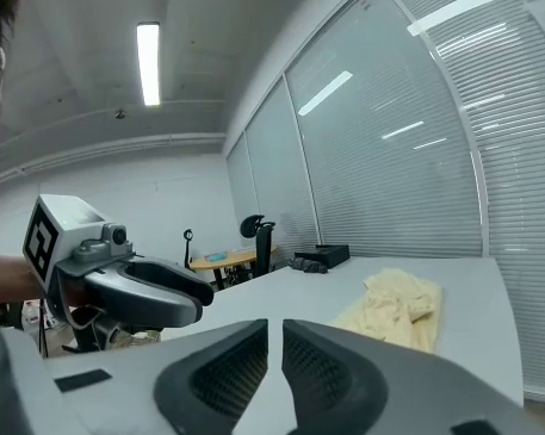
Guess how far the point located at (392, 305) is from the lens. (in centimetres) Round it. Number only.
33

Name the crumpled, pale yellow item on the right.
It is a piece of cloth.

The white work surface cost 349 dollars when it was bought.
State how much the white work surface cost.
349 dollars

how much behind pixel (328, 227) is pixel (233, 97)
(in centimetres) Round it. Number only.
125

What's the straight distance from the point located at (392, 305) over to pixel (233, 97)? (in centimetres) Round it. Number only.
324

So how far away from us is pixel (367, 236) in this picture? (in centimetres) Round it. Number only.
104

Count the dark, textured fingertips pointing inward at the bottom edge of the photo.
There are two dark fingertips at the bottom edge.

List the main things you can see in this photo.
There is a white table with a pale yellow cloth and a black box on it, a hand-held gripper, office chairs, a wooden desk, windows with blinds and a ceiling light.

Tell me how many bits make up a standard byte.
Eight bits

